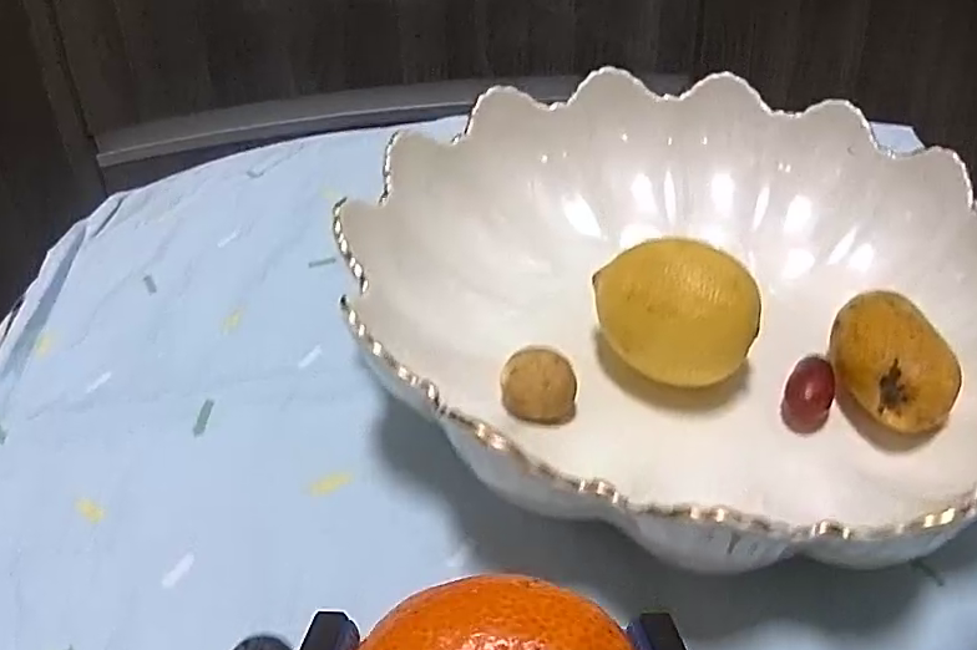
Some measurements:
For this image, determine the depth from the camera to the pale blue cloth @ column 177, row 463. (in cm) I'd estimate 26.8 cm.
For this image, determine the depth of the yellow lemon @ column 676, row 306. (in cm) I'd estimate 25.1 cm.
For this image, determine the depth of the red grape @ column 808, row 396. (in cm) I'd estimate 26.0 cm.
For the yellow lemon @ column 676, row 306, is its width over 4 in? No.
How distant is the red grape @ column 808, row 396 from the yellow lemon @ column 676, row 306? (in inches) The distance is about 2.4 in.
